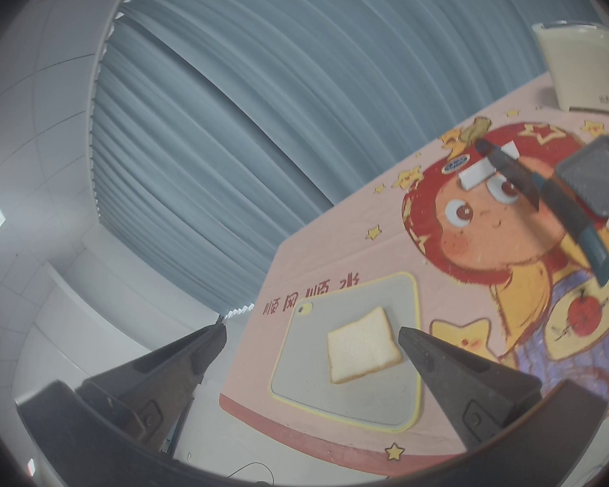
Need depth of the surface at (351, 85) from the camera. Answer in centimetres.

67.3 cm

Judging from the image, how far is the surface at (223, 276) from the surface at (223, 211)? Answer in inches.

39.4 in

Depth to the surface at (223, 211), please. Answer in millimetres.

1398 mm

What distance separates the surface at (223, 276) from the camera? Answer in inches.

82.4 in

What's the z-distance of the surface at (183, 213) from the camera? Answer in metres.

1.512 m

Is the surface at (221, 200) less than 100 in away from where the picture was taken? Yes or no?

yes

